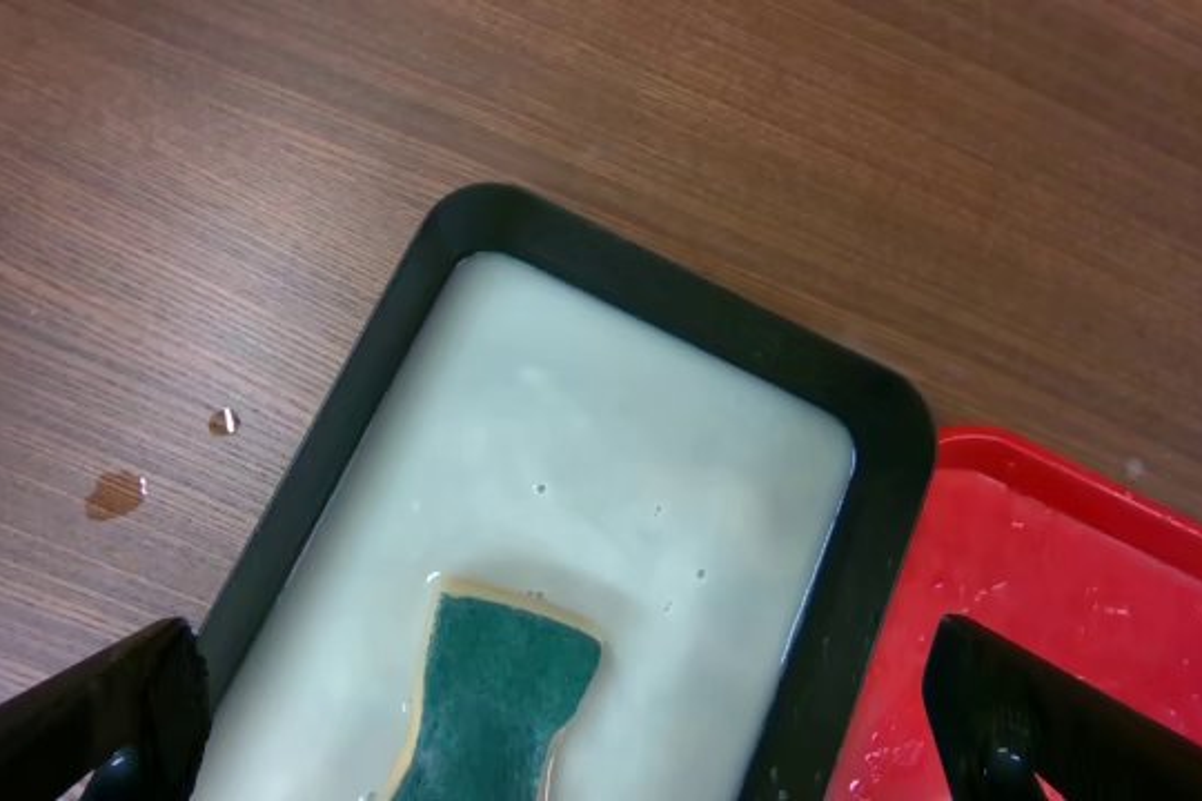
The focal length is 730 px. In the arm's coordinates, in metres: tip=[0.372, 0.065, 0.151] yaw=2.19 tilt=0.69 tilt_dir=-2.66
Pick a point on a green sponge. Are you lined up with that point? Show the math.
Green sponge: at (513, 653)
Where the gripper would land if lowered straight down: (508, 601)
Gap right in the image: about 0.003 m
Gap up in the image: about -0.017 m
Image right, in the arm's axes = (cos(yaw), sin(yaw)) = (cos(2.19), sin(2.19)) = (-0.580, 0.814)
Image up, in the arm's axes = (-sin(yaw), cos(yaw)) = (-0.814, -0.580)
Move = gap right * image right + gap up * image up = 0.003 * (-0.580, 0.814) + (-0.017) * (-0.814, -0.580) = (0.012, 0.012) m
New position = tip + move = (0.372, 0.065) + (0.012, 0.012) = (0.384, 0.077) m
Length of the move = sqrt(0.012^2 + 0.012^2) = 0.017 m
Lined up (within 0.02 m)? 0.017 < 0.02, so yes
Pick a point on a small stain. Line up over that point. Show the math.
Small stain: at (116, 497)
Where the gripper would land if lowered straight down: (508, 601)
Gap right in the image: about -0.133 m
Gap up in the image: about 0.032 m
Image right, in the arm's axes = (cos(yaw), sin(yaw)) = (cos(2.19), sin(2.19)) = (-0.580, 0.814)
Image up, in the arm's axes = (-sin(yaw), cos(yaw)) = (-0.814, -0.580)
Move = gap right * image right + gap up * image up = -0.133 * (-0.580, 0.814) + 0.032 * (-0.814, -0.580) = (0.051, -0.127) m
New position = tip + move = (0.372, 0.065) + (0.051, -0.127) = (0.423, -0.062) m
Length of the move = sqrt(0.051^2 + (-0.127)^2) = 0.137 m
Lined up before the move (within 0.02 m)? 0.137 >= 0.02, so no
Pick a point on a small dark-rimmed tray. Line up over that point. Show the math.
Small dark-rimmed tray: at (488, 219)
Where the gripper would land if lowered straight down: (508, 601)
Gap right in the image: about -0.011 m
Gap up in the image: about 0.131 m
Image right, in the arm's axes = (cos(yaw), sin(yaw)) = (cos(2.19), sin(2.19)) = (-0.580, 0.814)
Image up, in the arm's axes = (-sin(yaw), cos(yaw)) = (-0.814, -0.580)
Move = gap right * image right + gap up * image up = -0.011 * (-0.580, 0.814) + 0.131 * (-0.814, -0.580) = (-0.100, -0.085) m
New position = tip + move = (0.372, 0.065) + (-0.100, -0.085) = (0.272, -0.020) m
Length of the move = sqrt((-0.100)^2 + (-0.085)^2) = 0.131 m
Lined up before the move (within 0.02 m)? 0.131 >= 0.02, so no
